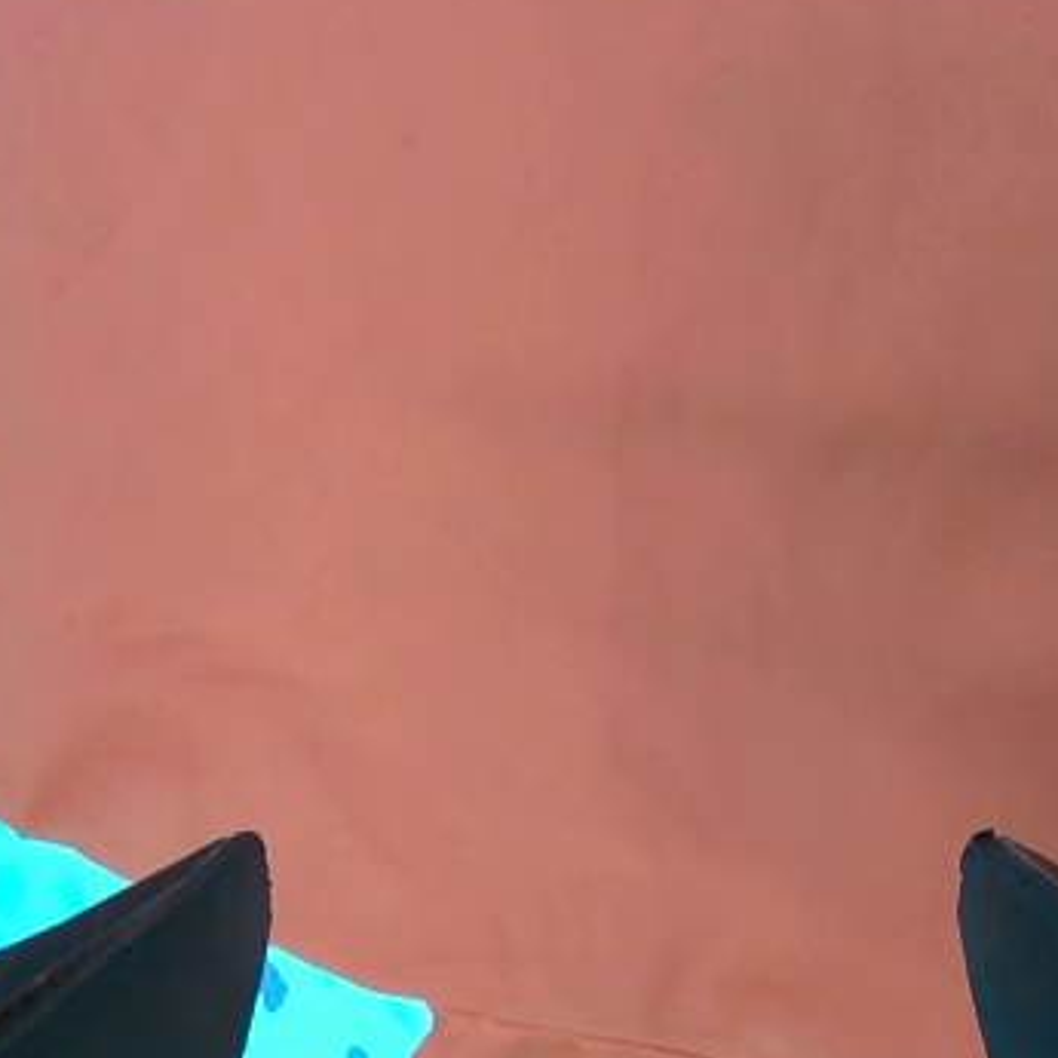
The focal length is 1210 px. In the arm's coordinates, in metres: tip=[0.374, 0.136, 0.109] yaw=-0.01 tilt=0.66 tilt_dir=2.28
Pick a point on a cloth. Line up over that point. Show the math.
Cloth: pixel (630, 449)
Going straight down, the gripper lands at: (846, 631)
Gap right in the picture: about -0.045 m
Gap up in the picture: about 0.031 m
Picture right, in the arm's axes = (cos(yaw), sin(yaw)) = (cos(-0.01), sin(-0.01)) = (1.000, -0.010)
Picture up, in the arm's axes = (-sin(yaw), cos(yaw)) = (0.010, 1.000)
Move = gap right * picture right + gap up * picture up = -0.045 * (1.000, -0.010) + 0.031 * (0.010, 1.000) = (-0.045, 0.031) m
Target = tip + move = (0.374, 0.136) + (-0.045, 0.031) = (0.329, 0.167) m
Distance to move = sqrt((-0.045)^2 + 0.031^2) = 0.055 m
Lined up already (within 0.02 m)? 0.055 >= 0.02, so no
